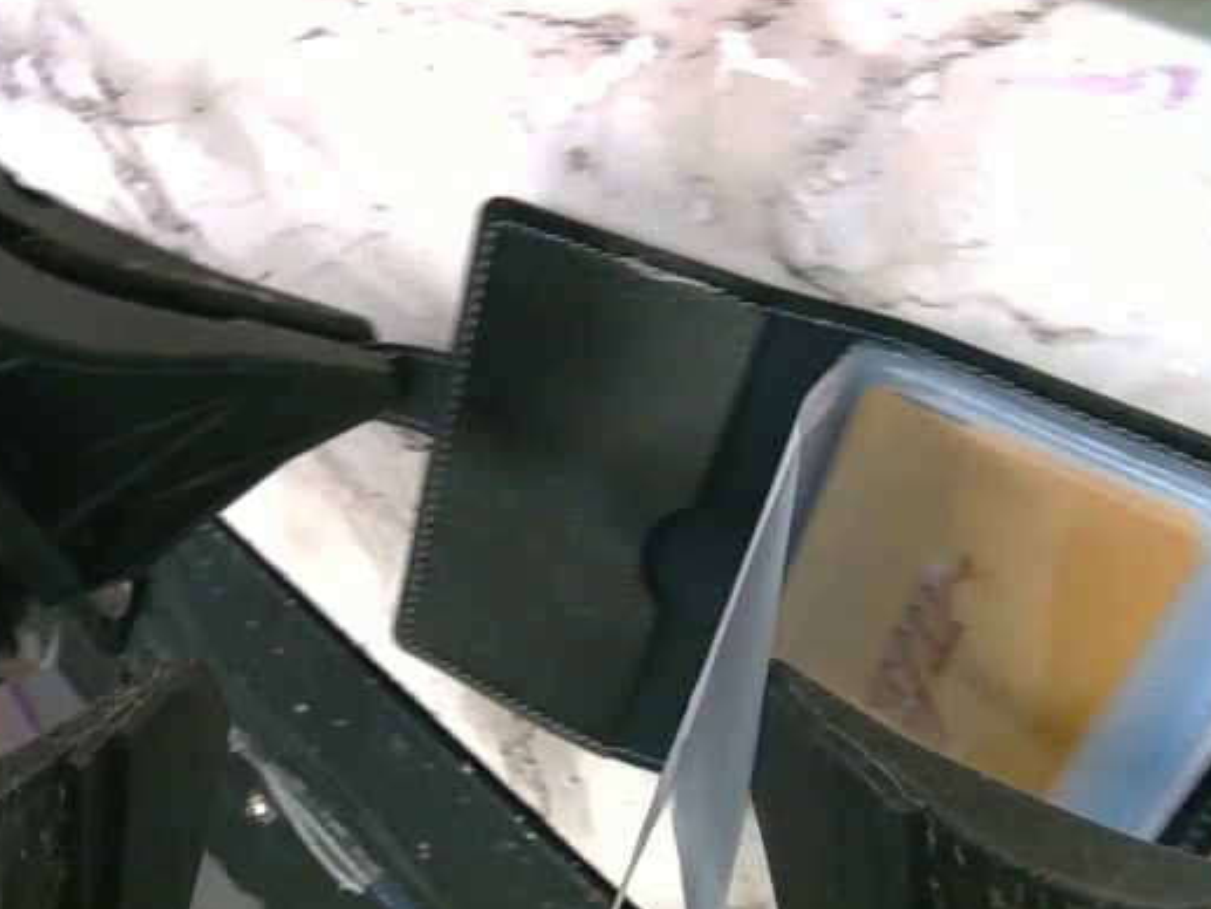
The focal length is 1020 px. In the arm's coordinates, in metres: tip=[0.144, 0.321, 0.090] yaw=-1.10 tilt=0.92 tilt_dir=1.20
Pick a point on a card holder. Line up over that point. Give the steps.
Card holder: pixel (642, 359)
Spot straight below the gripper: (699, 592)
Gap right in the image: about -0.010 m
Gap up in the image: about 0.044 m
Image right, in the arm's axes = (cos(yaw), sin(yaw)) = (cos(-1.10), sin(-1.10)) = (0.454, -0.891)
Image up, in the arm's axes = (-sin(yaw), cos(yaw)) = (0.891, 0.454)
Move = gap right * image right + gap up * image up = -0.010 * (0.454, -0.891) + 0.044 * (0.891, 0.454) = (0.035, 0.029) m
Goal = tip + move = (0.144, 0.321) + (0.035, 0.029) = (0.179, 0.350) m
Length of the move = sqrt(0.035^2 + 0.029^2) = 0.045 m
Lined up to begin with (within 0.02 m)? 0.045 >= 0.02, so no
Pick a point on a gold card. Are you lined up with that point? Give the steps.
Gold card: pixel (987, 575)
Spot straight below the gripper: (699, 592)
Gap right in the image: about 0.049 m
Gap up in the image: about 0.010 m
Image right, in the arm's axes = (cos(yaw), sin(yaw)) = (cos(-1.10), sin(-1.10)) = (0.454, -0.891)
Image up, in the arm's axes = (-sin(yaw), cos(yaw)) = (0.891, 0.454)
Move = gap right * image right + gap up * image up = 0.049 * (0.454, -0.891) + 0.010 * (0.891, 0.454) = (0.031, -0.039) m
Goal = tip + move = (0.144, 0.321) + (0.031, -0.039) = (0.175, 0.282) m
Length of the move = sqrt(0.031^2 + (-0.039)^2) = 0.050 m
Lined up (within 0.02 m)? 0.050 >= 0.02, so no
